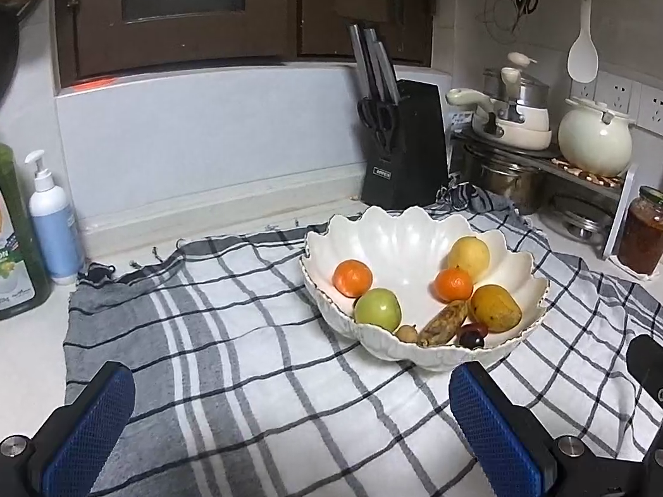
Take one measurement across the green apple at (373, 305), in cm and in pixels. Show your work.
Actual span ≈ 4.7 cm
Endpoints: (356, 301), (401, 313)
Span in the image = sqrt((401 - 356)^2 + (313 - 301)^2) = 47 px
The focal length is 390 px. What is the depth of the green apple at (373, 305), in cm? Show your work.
Depth = focal length * actual span / span in the image = 390 * 4.7 / 47 = 39.0 cm
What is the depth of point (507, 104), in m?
0.627
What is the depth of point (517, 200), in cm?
67.4
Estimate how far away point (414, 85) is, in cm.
61.2
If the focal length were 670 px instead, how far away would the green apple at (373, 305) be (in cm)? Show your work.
Depth = focal length * actual span / span in the image = 670 * 4.7 / 47 = 67.0 cm
